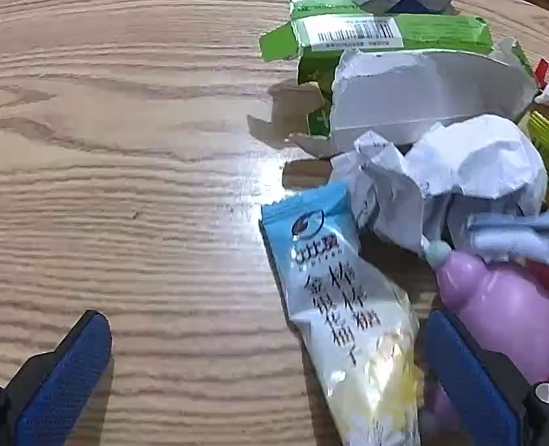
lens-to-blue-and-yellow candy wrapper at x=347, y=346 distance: 11.3 centimetres.
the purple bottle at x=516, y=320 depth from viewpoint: 10.1 centimetres.
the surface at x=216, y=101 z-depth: 17.6 centimetres.
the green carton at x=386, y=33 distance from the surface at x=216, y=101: 8.3 centimetres.
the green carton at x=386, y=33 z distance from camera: 15.2 centimetres.
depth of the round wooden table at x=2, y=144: 15.3 centimetres.
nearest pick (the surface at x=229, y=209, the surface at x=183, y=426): The surface at x=183, y=426.
